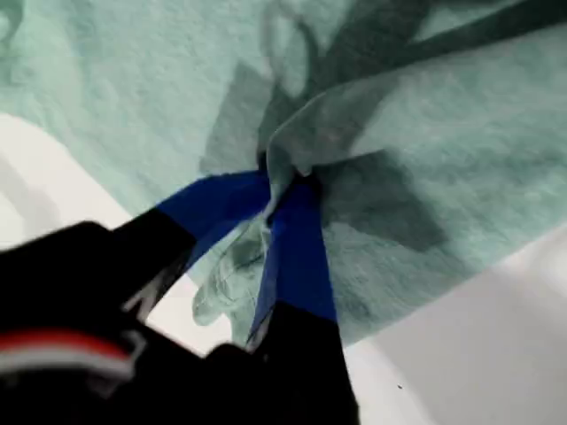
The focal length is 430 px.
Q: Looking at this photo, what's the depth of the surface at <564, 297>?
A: The surface at <564, 297> sits about 12.2 centimetres away.
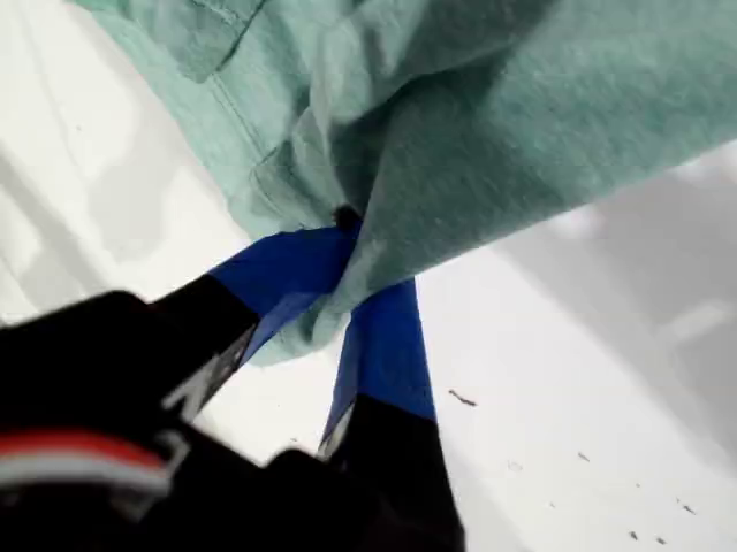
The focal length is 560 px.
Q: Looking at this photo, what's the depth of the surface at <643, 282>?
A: The surface at <643, 282> sits about 16.7 centimetres away.
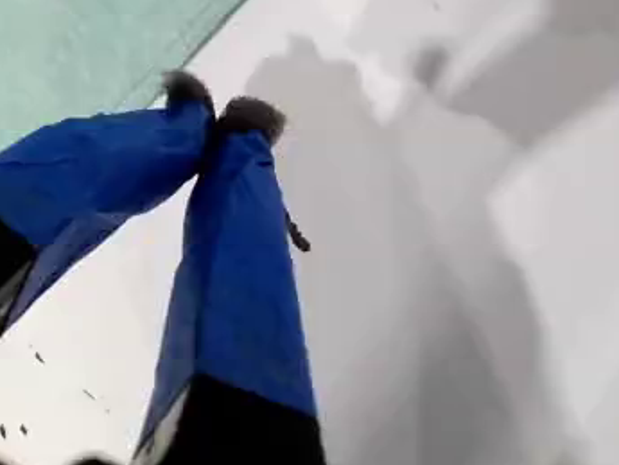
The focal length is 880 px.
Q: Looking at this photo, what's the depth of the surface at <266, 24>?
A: The surface at <266, 24> sits about 18.0 centimetres away.
